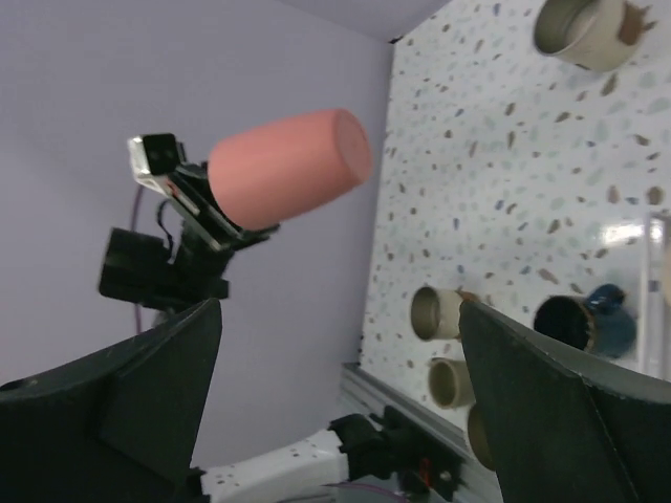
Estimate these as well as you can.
Q1. How far does the hand have to reach forward to get level with the beige cup @ (594, 36)? Tell me briefly.
A1. 341 millimetres or so.

Q2. Is the beige cup @ (594, 36) sitting left or right of the fingertips? Tell me briefly.
A2. Going by the photo, right.

